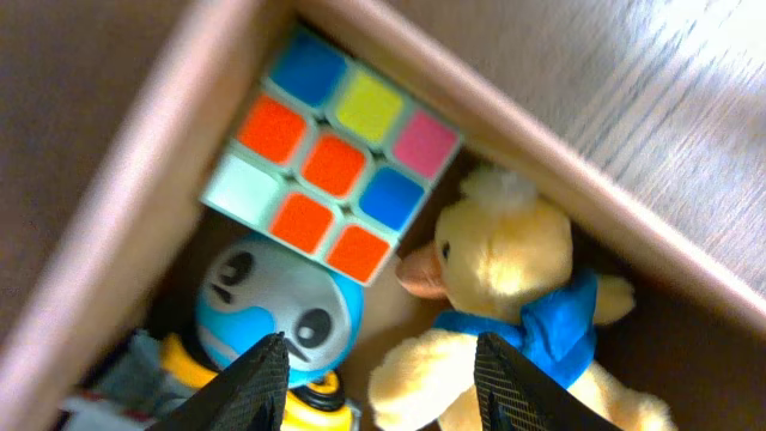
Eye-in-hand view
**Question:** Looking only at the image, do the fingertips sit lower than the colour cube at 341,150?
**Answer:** Yes.

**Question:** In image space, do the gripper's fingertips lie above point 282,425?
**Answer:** Yes.

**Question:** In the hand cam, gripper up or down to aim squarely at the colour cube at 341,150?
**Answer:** Up.

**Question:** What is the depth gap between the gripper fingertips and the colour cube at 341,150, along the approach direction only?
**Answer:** 4 cm.

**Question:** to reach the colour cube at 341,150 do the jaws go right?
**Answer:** No.

